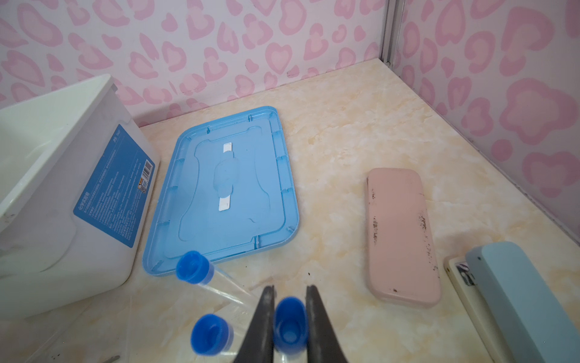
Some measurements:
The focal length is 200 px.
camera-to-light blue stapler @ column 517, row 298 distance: 16.0 centimetres.
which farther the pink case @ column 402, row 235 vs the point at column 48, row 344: The point at column 48, row 344.
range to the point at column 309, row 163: 37.1 centimetres.
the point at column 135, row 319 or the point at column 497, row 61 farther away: The point at column 497, row 61.
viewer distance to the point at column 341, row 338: 21.5 centimetres.
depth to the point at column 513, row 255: 17.3 centimetres.
